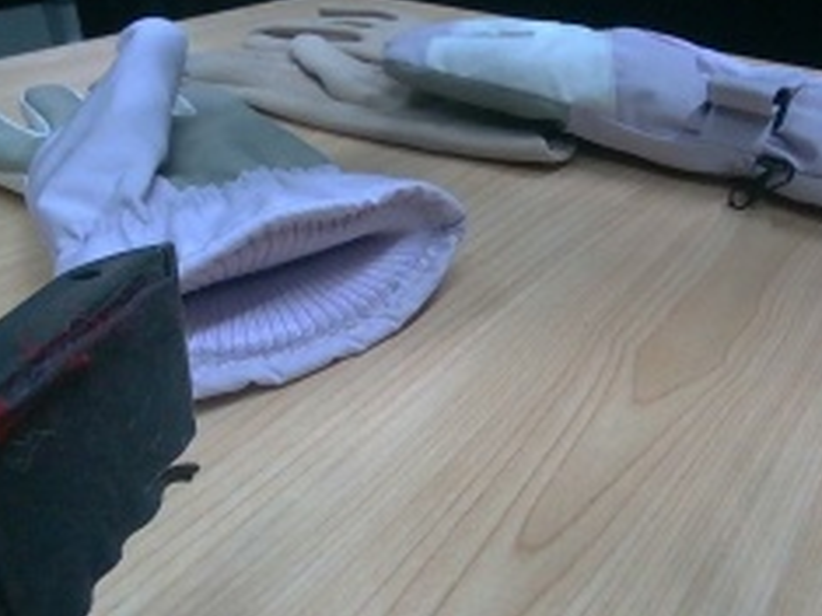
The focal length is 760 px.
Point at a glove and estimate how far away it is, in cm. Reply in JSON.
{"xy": [799, 131], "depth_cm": 29.1}
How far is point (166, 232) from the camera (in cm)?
21.6
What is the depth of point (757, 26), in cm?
59.6
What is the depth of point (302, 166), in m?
0.259
